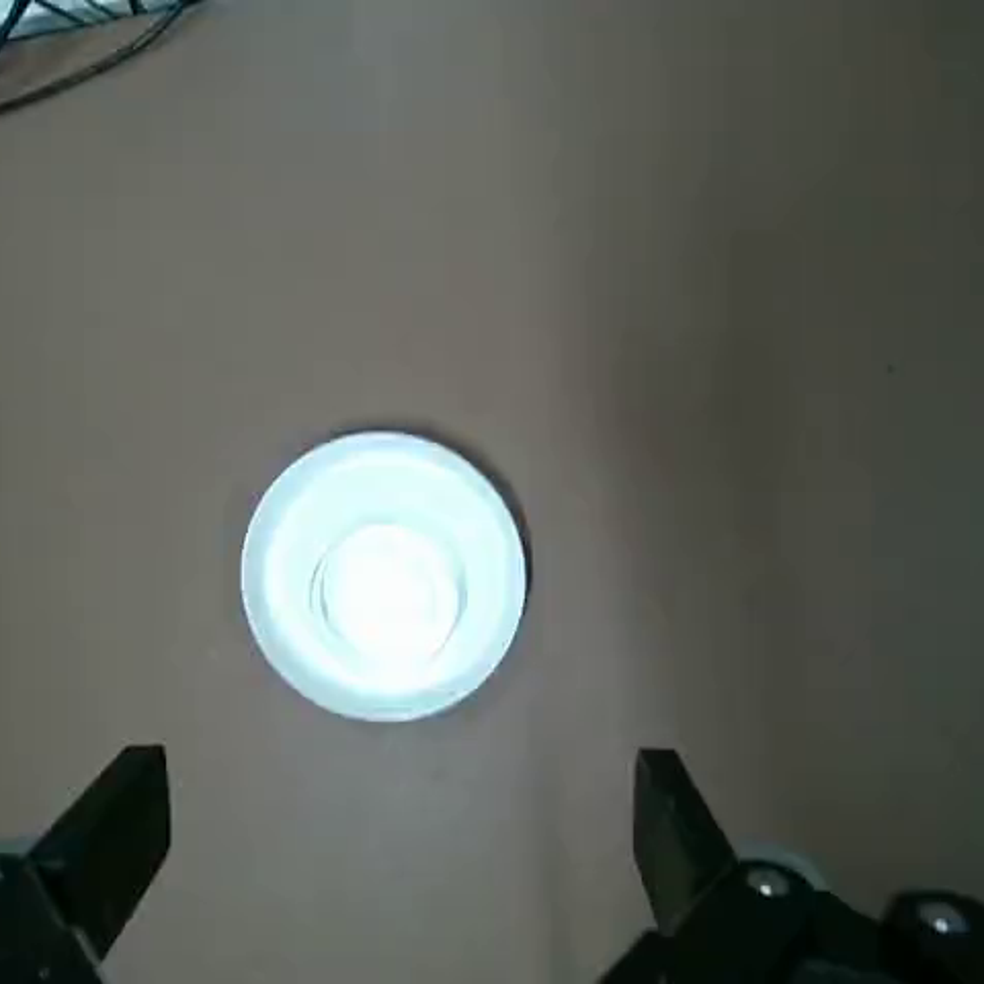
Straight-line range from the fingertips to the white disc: 37.1 centimeters.
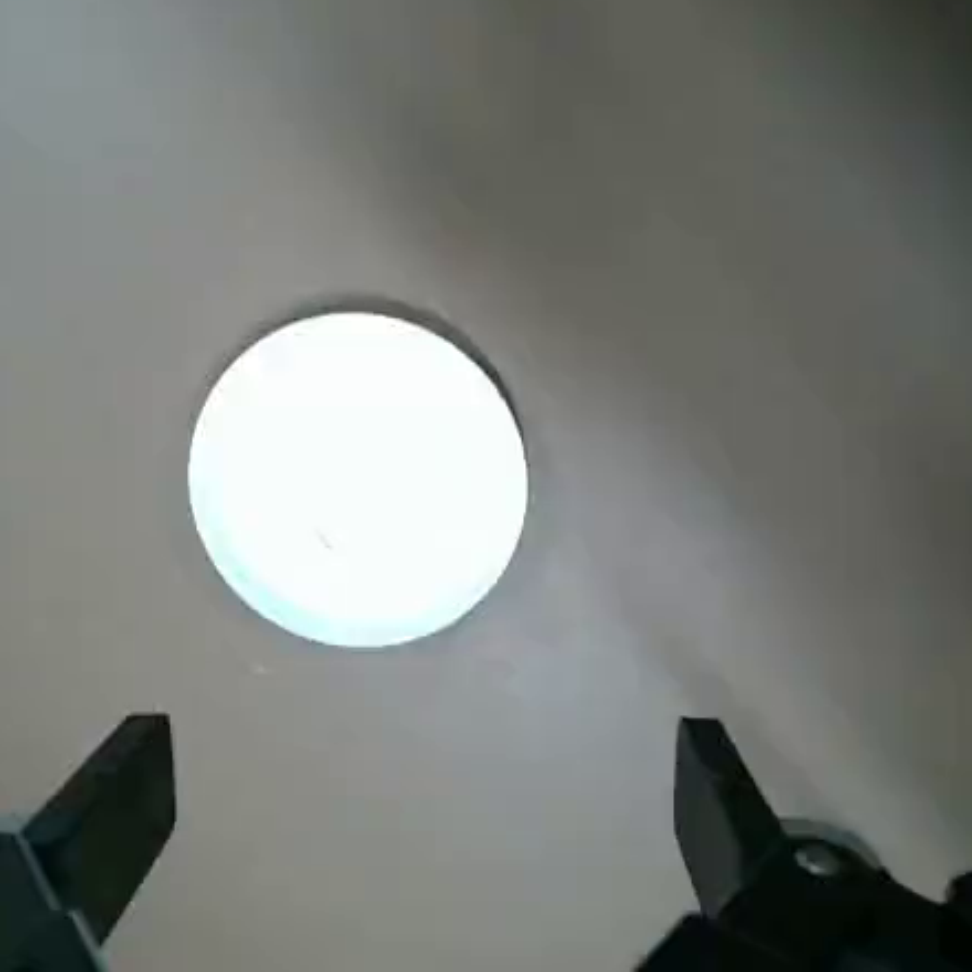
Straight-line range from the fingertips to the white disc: 33.2 centimeters.
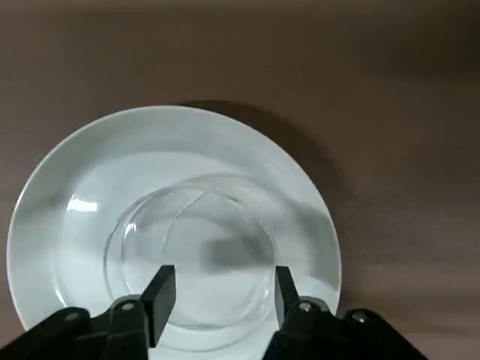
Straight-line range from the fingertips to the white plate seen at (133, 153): 8.6 centimeters.
